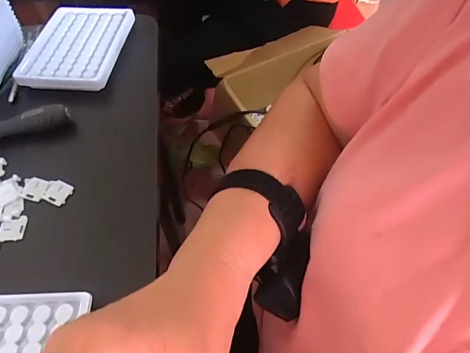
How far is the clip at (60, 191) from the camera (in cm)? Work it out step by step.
Edge pixels: (49, 182), (73, 192)
Physical size ~ 2.2 cm
Size in pixels = sqrt((73 - 49)**2 + (192 - 182)**2) = 26 px
Focal length ~ 380 px
Distance from the camera = focal length * physical size / size in pixels = 380 * 2.2 / 26 = 32.2 cm
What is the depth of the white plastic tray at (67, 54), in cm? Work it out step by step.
Edge pixels: (14, 79), (132, 10)
Physical size ~ 15.7 cm
Size in pixels = sqrt((132 - 14)**2 + (79 - 10)**2) = 137 px
Distance from the camera = focal length * physical size / size in pixels = 380 * 15.7 / 137 = 43.5 cm
